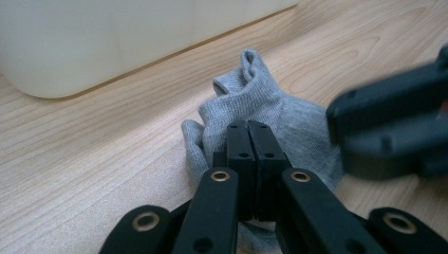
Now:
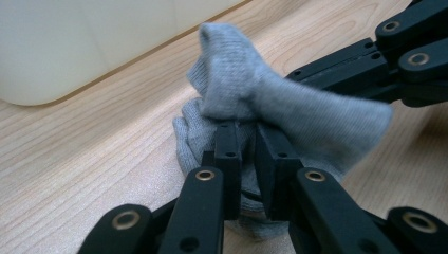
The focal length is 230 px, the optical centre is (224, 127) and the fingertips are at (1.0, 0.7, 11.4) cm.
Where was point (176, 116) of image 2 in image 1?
[187, 119]
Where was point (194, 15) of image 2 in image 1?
[211, 28]
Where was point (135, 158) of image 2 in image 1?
[144, 160]
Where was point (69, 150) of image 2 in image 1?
[80, 146]
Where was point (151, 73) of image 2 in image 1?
[164, 79]
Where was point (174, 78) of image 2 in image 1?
[186, 87]
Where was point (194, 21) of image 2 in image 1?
[210, 34]
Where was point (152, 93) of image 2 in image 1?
[164, 99]
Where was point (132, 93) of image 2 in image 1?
[145, 96]
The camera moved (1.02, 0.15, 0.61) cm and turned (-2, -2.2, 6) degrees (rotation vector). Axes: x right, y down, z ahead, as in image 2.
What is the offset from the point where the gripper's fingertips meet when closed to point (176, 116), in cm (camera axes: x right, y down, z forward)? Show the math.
Same point in image 1: (187, 119)
Lens distortion: small
With the camera's turn undone = (187, 119) rotated by (2, 2.2, -6) degrees = (195, 114)
Shift in x = 195 - 176 = 19 px
Pixels from centre = 195 - 224 = -29 px
Depth = (focal length × move right - pixels from centre × move ahead) / shift = (230 × 1.02 - (-29) × 0.61) / 19 = (234.6 - (-17.69)) / 19 = 252.29 / 19 = 13.3 cm
Right of the camera = (x - centre x) × depth / focal length = (176 - 224) × 13.3 / 230 = -2.8 cm
Down from the camera = (y - centre y) × depth / focal length = (116 - 127) × 13.3 / 230 = -0.6 cm
From the fingertips = (right, down, depth) - fingertips = (-2.8, -0.6, 13.3) - (1.0, 0.7, 11.4) = (-3.8, -1.3, 1.9) cm
Would closing now pinch that exact spot? no
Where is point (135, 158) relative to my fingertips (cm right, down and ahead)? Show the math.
Same point in image 1: (144, 160)
Lens distortion: small
With the camera's turn undone = (144, 160) rotated by (2, 2.2, -6) degrees = (158, 159)
Shift in x = 158 - 135 = 23 px
Pixels from centre = 158 - 224 = -66 px
Depth = (focal length × move right - pixels from centre × move ahead) / shift = (230 × 1.02 - (-66) × 0.61) / 23 = (234.6 - (-40.26)) / 23 = 274.86 / 23 = 12.0 cm
Right of the camera = (x - centre x) × depth / focal length = (135 - 224) × 12.0 / 230 = -4.6 cm
Down from the camera = (y - centre y) × depth / focal length = (158 - 127) × 12.0 / 230 = 1.6 cm
From the fingertips = (right, down, depth) - fingertips = (-4.6, 1.6, 12.0) - (1.0, 0.7, 11.4) = (-5.6, 0.9, 0.6) cm
Would closing now pinch that exact spot? no
